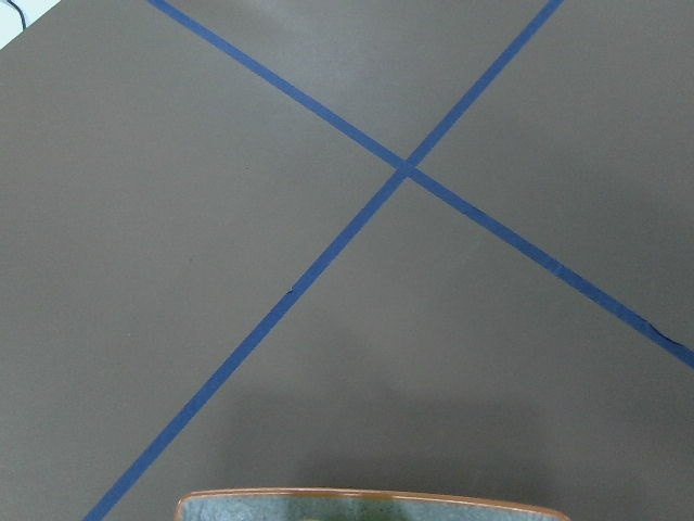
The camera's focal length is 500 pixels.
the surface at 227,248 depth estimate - 0.391 m
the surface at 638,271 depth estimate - 0.354 m
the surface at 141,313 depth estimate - 0.379 m
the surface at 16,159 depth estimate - 0.440 m
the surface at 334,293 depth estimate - 0.370 m
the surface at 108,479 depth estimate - 0.340 m
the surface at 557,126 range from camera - 0.400 m
